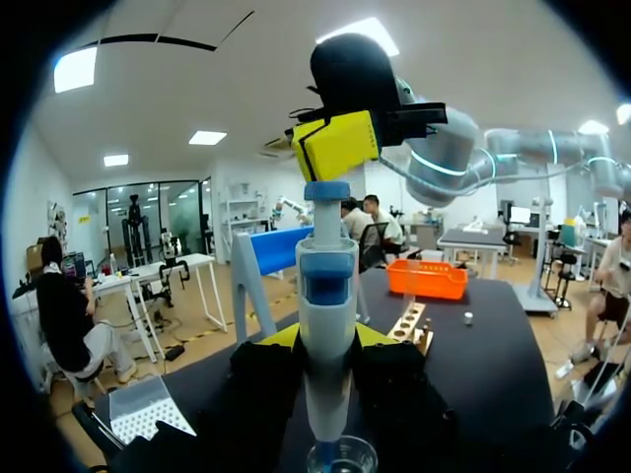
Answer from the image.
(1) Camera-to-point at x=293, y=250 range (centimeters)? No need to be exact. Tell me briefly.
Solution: Around 38 centimeters.
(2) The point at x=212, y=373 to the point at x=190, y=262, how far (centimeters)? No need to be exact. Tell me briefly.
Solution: Around 153 centimeters.
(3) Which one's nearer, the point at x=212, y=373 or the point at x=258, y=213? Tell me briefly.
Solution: The point at x=212, y=373.
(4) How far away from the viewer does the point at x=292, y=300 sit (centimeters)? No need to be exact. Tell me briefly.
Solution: That's 254 centimeters.
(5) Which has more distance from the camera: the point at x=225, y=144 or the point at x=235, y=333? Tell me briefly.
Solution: The point at x=225, y=144 is further.
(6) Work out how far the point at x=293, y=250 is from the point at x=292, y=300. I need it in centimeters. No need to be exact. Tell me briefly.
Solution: approx 229 centimeters
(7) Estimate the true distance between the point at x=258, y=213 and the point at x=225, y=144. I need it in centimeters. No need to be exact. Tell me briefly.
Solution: About 203 centimeters apart.
